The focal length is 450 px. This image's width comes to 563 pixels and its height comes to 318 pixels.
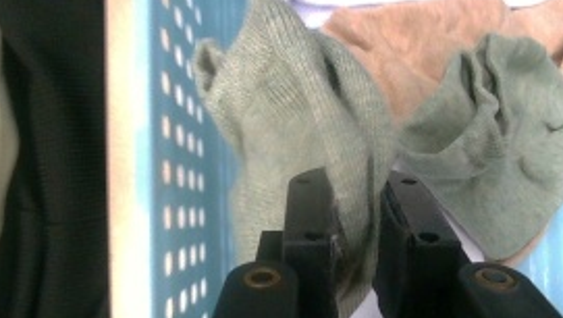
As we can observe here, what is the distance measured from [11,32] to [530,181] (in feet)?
0.841

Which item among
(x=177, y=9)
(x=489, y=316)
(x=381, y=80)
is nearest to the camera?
(x=489, y=316)

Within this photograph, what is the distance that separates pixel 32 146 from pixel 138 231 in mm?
138

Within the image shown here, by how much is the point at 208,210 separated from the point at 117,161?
5.5cm

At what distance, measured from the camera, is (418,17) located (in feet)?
0.685

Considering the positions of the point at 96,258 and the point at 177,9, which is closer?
the point at 177,9

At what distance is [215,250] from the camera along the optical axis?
21.0 centimetres

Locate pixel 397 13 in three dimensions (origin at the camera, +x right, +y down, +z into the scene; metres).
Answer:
(0.054, -0.067, 0.211)

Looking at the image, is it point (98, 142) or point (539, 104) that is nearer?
point (539, 104)

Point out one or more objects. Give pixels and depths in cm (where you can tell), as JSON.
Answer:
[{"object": "tan cloth", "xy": [429, 25], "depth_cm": 20.7}, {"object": "green sock", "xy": [304, 115]}]

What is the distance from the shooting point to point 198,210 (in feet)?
0.619

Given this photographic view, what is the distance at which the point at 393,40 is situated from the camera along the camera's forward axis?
21.2 cm

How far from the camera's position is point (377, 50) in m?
0.207

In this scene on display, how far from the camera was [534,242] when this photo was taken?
0.193 m

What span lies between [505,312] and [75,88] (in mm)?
232

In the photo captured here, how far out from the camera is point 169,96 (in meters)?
0.159

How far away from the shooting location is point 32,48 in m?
0.238

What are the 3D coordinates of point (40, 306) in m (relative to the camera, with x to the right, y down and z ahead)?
(-0.125, 0.077, 0.237)
